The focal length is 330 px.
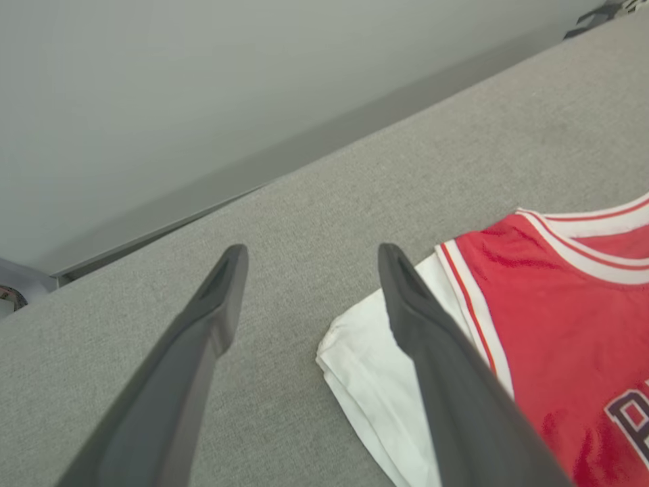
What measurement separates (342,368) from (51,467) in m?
0.214

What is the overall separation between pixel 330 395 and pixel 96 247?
50.8cm

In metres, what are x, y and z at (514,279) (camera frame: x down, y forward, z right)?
(0.027, 0.259, 0.144)

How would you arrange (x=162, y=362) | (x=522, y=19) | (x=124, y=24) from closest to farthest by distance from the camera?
(x=162, y=362), (x=124, y=24), (x=522, y=19)

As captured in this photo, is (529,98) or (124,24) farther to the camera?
(529,98)

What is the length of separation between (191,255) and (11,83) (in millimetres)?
238

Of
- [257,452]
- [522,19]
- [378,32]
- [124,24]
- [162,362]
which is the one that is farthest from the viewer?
[522,19]

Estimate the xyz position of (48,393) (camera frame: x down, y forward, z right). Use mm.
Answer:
(115, 231, -208)

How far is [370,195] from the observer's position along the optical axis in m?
0.300

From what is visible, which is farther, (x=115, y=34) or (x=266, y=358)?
(x=115, y=34)

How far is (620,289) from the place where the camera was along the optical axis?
255 mm

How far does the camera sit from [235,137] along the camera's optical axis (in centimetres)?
46.2

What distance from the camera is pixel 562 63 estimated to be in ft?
1.233

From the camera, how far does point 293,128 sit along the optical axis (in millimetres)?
495

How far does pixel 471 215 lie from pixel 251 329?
203 millimetres

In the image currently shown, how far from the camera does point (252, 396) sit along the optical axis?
22.7 cm

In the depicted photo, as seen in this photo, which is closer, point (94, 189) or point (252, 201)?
point (252, 201)

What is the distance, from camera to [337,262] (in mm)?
269

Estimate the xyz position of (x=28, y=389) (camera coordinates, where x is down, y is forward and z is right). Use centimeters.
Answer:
(11.3, 23.3, -22.8)

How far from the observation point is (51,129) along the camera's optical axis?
0.327 metres

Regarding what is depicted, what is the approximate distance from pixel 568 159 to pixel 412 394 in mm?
258

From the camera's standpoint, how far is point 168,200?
1.692 feet
